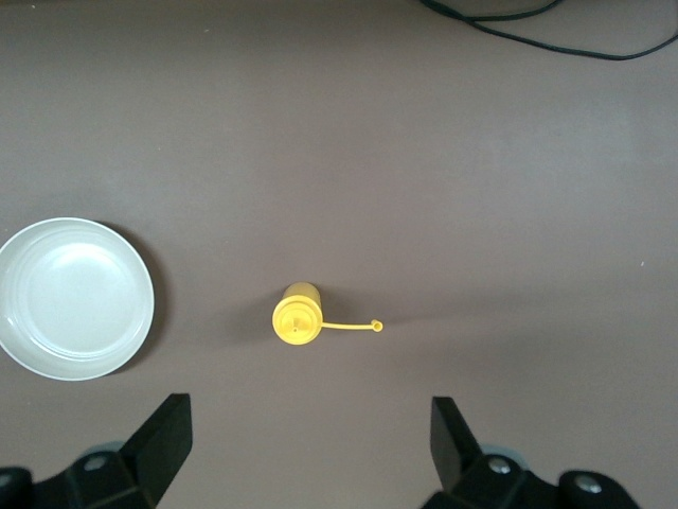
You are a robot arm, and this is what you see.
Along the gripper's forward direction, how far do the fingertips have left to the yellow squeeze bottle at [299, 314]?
21.5 cm ahead.
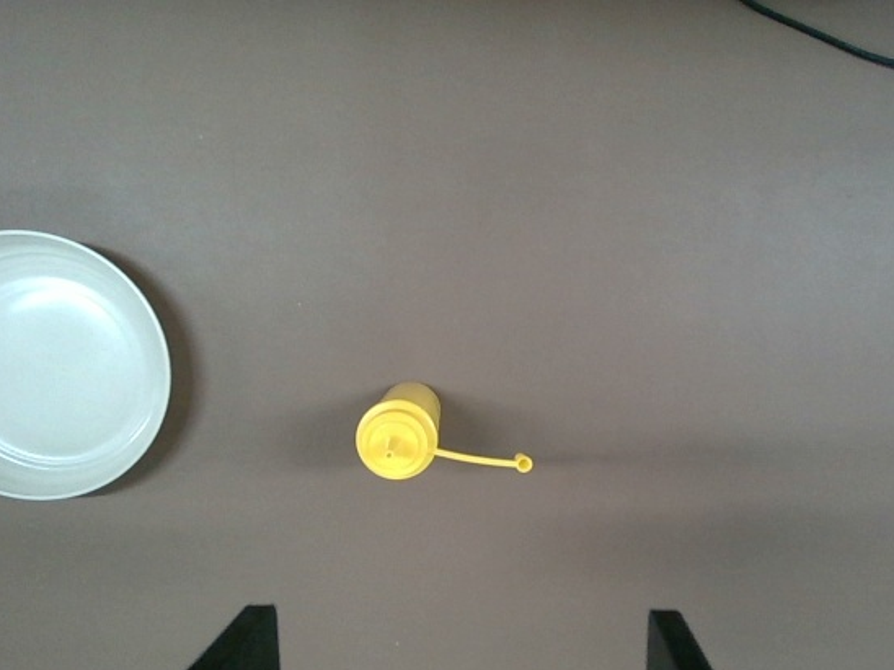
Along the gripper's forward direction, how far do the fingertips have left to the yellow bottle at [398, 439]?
19.8 cm ahead.
